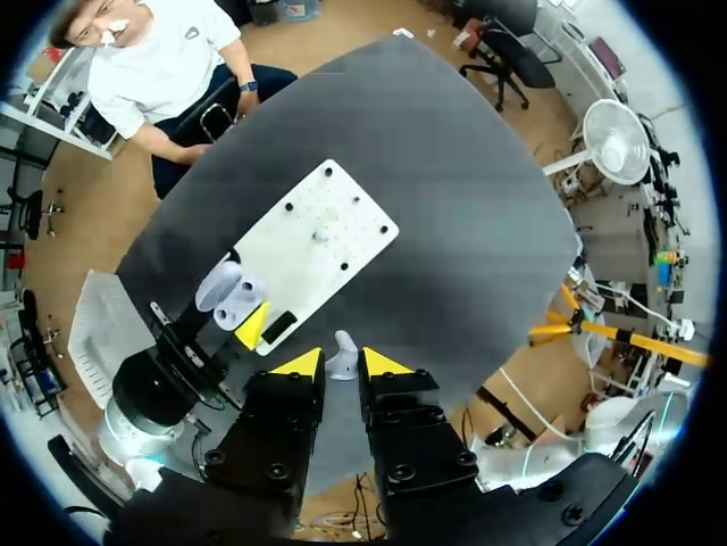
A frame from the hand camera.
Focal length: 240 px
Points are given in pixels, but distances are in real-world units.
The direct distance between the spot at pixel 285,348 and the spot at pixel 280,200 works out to 23.3 cm.
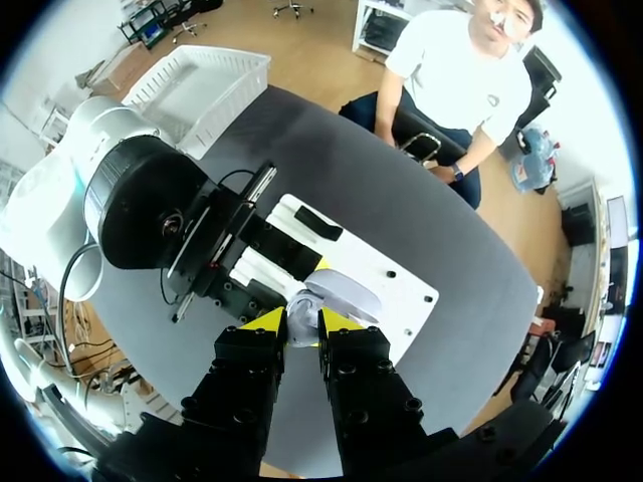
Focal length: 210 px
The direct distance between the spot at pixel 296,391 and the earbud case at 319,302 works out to 27.3 cm.
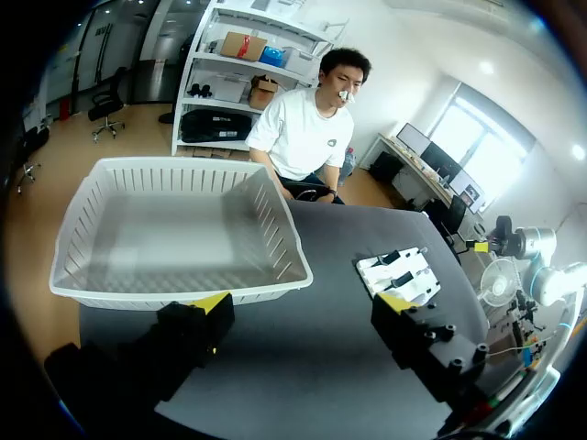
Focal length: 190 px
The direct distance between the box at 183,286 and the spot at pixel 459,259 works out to 232.2 cm.
